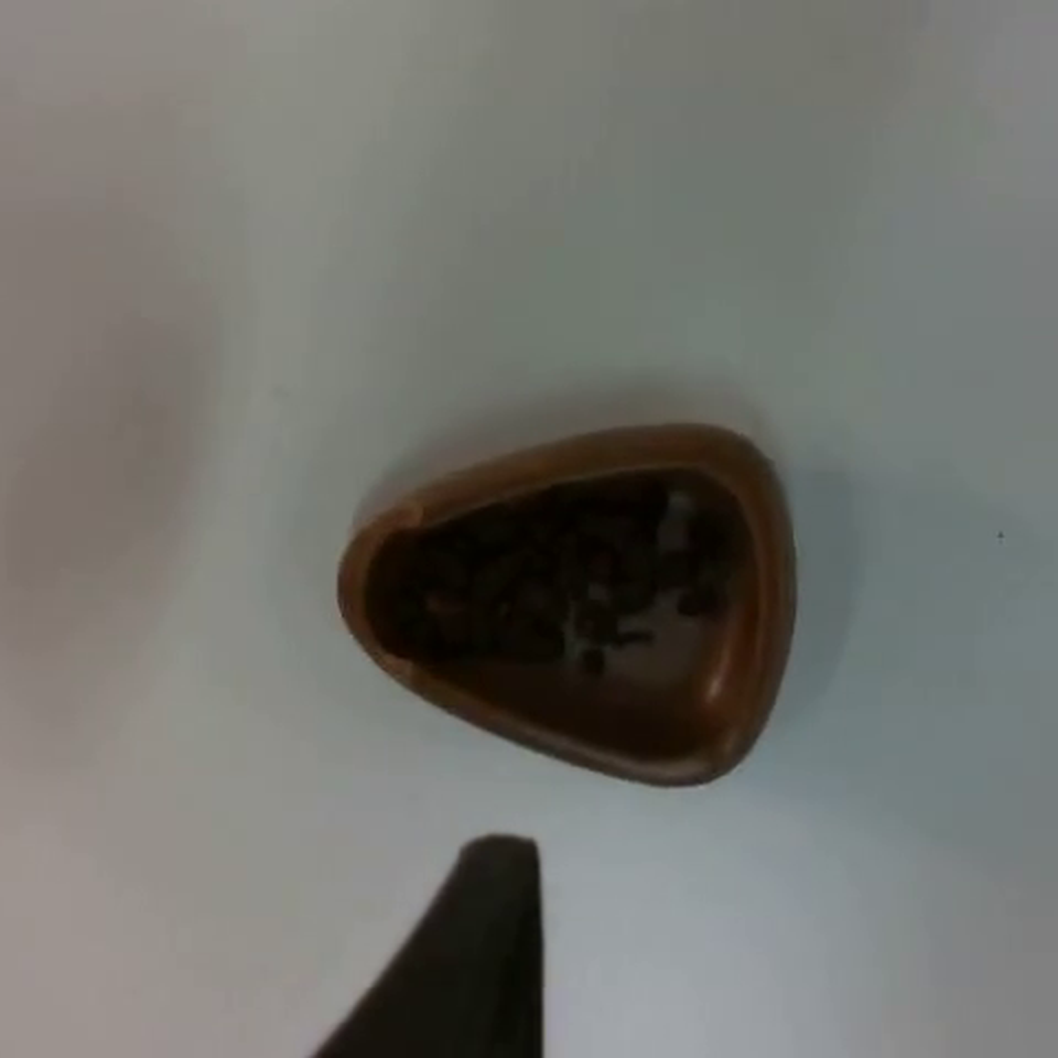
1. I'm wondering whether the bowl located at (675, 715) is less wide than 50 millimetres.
nope
